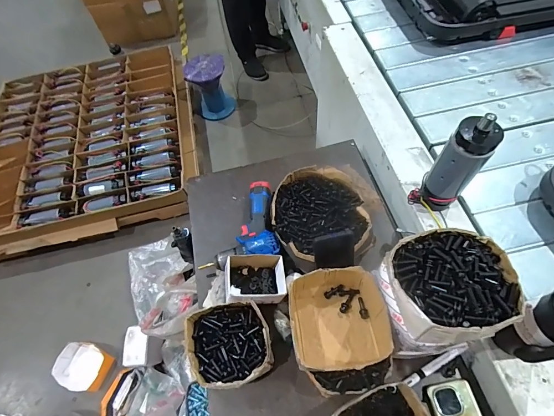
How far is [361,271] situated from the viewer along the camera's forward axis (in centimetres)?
54.6

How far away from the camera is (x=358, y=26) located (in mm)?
1046

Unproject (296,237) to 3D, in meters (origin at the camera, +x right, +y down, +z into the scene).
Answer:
(0.043, 0.065, 0.685)

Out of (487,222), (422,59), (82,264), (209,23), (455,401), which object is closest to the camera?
(455,401)

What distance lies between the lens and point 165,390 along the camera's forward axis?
3.669 feet

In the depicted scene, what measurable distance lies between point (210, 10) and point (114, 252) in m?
1.97

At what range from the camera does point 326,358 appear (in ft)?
1.74

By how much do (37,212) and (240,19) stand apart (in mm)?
1496

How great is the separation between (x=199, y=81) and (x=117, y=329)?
130.2 centimetres

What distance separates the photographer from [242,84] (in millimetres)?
1994

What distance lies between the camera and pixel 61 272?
1.50 meters

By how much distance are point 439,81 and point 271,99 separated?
1.15 meters

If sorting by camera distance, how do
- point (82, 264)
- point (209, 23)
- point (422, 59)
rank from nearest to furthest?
point (422, 59)
point (82, 264)
point (209, 23)

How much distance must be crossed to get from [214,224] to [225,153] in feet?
3.11

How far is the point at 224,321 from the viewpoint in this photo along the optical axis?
61.8cm

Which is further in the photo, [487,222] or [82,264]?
[82,264]

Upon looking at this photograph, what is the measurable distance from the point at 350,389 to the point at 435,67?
0.85 meters

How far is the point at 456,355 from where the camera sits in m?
0.59

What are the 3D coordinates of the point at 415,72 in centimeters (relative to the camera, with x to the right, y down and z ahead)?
(39.3, -38.3, 89.5)

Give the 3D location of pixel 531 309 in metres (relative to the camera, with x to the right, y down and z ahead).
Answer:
(0.367, 0.147, 0.455)

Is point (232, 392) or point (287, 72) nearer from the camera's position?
point (232, 392)

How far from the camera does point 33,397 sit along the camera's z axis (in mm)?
1145

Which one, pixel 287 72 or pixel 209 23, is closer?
pixel 287 72
